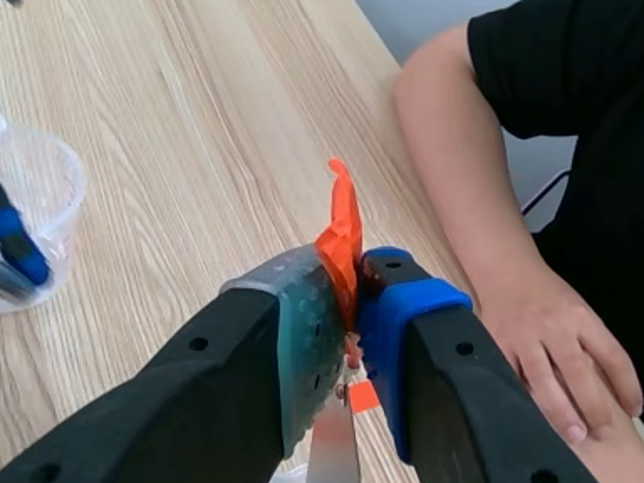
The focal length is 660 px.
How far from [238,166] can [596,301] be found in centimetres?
35.1

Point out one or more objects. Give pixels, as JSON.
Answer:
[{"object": "orange clip", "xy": [341, 232]}]

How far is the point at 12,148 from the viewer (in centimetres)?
42.5

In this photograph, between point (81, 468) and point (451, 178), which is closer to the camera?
point (81, 468)

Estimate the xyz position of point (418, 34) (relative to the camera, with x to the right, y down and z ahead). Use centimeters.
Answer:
(13.5, -28.8, 90.9)

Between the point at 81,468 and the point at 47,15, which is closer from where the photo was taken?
the point at 81,468

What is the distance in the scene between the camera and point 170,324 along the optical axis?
17.86 inches

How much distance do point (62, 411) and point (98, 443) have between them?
36.4cm

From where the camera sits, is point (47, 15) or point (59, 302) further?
point (47, 15)

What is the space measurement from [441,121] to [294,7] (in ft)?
0.845

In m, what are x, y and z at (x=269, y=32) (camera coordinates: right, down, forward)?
(-0.052, -0.215, 0.694)

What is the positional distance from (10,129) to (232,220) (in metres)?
0.165

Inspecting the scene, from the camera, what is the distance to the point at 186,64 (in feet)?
2.063

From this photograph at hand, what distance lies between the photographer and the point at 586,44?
1.747 feet

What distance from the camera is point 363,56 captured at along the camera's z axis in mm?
712

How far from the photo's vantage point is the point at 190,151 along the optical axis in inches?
22.05

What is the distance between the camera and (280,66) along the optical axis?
663mm

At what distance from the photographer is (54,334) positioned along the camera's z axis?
43.2 cm
